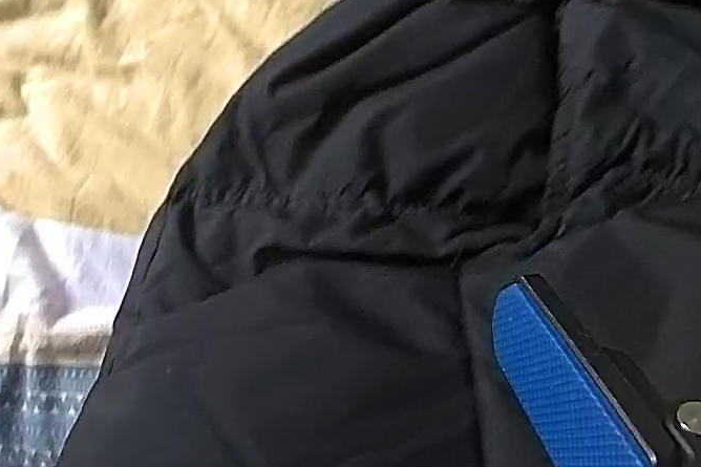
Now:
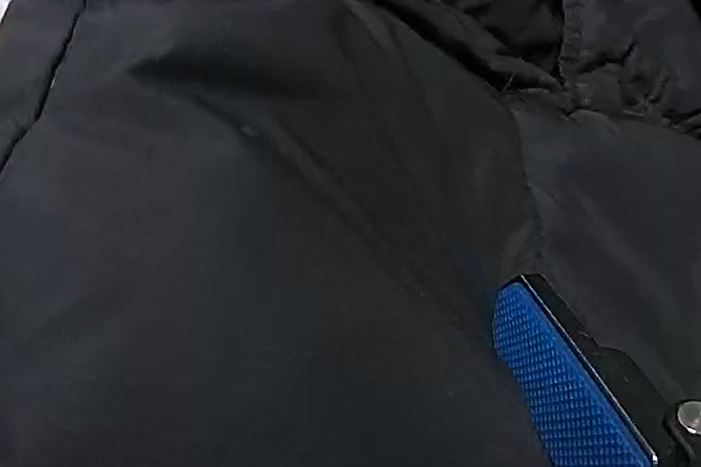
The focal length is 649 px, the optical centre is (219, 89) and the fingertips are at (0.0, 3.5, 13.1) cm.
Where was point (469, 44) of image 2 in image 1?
[408, 247]
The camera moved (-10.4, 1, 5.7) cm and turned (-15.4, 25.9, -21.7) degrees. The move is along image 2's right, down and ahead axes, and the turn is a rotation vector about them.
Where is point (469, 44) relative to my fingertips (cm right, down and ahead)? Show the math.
Match in image 1: (408, 247)
Lens distortion: small
Without the rotation = (408, 247) rotated by (15.4, -25.9, 21.7) degrees = (76, 71)
Parallax in x = 76 - 469 = -393 px
Pixels from centre = 76 - 219 = -143 px
Depth = (focal length × move right - pixels from centre × move ahead) / parallax = (649 × (-10.4) - (-143) × 5.7) / (-393) = (-6749.6 - (-815.1)) / (-393) = -5934.5 / (-393) = 15.1 cm
Right of the camera ≈ 6.2 cm
Down from the camera ≈ -1.1 cm
Offset = (right, down, depth) - fingertips = (6.2, -1.1, 15.1) - (0.0, 3.5, 13.1) = (6.2, -4.6, 2.0) cm
Between the fingers? no
